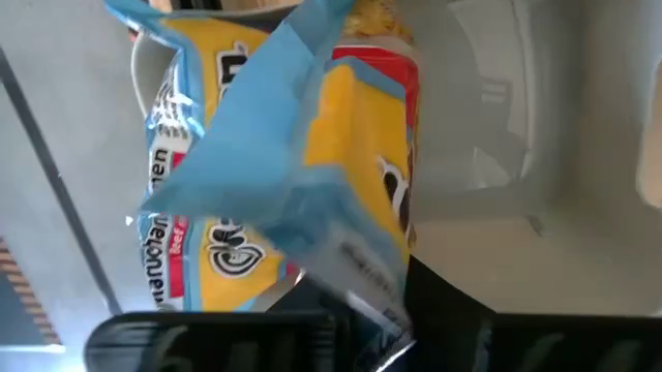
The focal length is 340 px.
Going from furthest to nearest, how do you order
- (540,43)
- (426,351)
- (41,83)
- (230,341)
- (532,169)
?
(41,83), (532,169), (540,43), (426,351), (230,341)

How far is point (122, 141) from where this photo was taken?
0.232 meters

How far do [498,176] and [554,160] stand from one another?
0.098 feet

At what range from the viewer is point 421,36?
6.86 inches

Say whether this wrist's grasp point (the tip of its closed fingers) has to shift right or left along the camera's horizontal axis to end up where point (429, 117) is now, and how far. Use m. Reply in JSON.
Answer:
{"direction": "right", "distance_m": 0.044}

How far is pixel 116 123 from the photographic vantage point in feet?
0.749

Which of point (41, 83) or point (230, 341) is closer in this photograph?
point (230, 341)

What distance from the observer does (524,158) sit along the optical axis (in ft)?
0.608

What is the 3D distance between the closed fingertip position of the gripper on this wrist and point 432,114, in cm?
10.8

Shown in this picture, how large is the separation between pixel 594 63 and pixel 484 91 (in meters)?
0.051

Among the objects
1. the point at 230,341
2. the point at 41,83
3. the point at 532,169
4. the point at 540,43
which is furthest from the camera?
the point at 41,83

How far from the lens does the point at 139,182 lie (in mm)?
243

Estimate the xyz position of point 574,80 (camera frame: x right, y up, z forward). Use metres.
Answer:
(0.122, 0.055, 0.168)

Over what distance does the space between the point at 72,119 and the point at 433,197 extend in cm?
25.2

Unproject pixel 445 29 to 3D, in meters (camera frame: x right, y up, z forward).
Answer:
(0.058, 0.082, 0.171)

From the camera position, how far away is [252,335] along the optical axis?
0.035 meters

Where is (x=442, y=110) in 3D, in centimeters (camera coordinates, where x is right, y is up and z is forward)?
(6.0, 4.3, 18.5)

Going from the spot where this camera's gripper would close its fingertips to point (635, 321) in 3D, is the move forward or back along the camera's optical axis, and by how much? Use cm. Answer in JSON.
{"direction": "back", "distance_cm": 7.4}

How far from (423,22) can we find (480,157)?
0.080 meters

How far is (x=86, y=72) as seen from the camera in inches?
8.61

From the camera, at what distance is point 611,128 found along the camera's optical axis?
0.171 metres

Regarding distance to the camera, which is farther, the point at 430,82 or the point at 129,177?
the point at 129,177

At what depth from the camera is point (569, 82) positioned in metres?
0.168

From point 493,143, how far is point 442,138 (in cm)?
2.8

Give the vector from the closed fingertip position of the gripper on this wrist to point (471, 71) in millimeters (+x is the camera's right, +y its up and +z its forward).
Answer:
(63, 81, 66)

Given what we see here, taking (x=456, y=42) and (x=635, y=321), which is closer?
(x=635, y=321)

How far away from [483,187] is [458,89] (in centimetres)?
5.9
